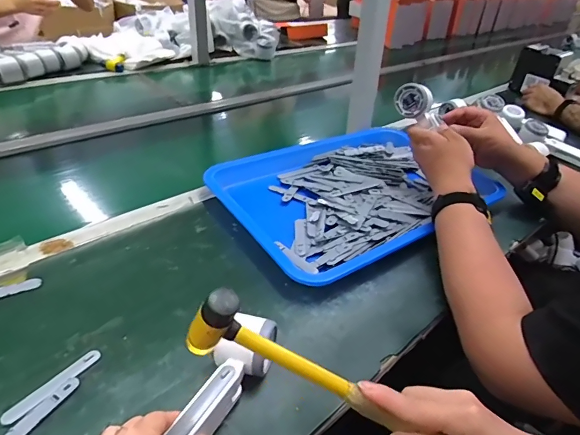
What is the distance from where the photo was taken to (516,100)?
134.3cm

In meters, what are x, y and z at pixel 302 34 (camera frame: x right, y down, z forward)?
(0.053, -0.760, 1.717)

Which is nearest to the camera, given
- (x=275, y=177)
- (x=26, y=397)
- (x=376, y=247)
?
(x=26, y=397)

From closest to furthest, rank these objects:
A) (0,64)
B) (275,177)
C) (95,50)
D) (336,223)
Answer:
(336,223)
(275,177)
(0,64)
(95,50)

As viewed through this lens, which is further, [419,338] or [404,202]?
[404,202]

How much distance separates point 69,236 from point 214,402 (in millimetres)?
371

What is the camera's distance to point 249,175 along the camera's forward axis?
734 mm

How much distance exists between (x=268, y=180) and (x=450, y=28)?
1813 millimetres

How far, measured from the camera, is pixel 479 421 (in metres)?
0.285

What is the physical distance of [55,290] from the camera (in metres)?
0.536

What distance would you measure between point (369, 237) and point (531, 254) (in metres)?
0.680

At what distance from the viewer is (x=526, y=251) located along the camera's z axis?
1.048m

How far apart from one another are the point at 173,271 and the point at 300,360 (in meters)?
0.315

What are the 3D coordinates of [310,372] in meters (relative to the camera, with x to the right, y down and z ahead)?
(0.016, 0.116, 0.310)

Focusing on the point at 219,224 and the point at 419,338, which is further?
the point at 219,224

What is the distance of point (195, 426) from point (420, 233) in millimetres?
400

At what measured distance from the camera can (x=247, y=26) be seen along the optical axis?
1.446 m

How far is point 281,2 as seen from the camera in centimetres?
182.1

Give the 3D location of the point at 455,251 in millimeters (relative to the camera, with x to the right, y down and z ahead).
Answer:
(216, 44, 524)

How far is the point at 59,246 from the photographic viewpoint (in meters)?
0.600

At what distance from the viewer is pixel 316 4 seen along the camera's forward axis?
1916 mm

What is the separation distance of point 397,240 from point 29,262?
1.637 feet
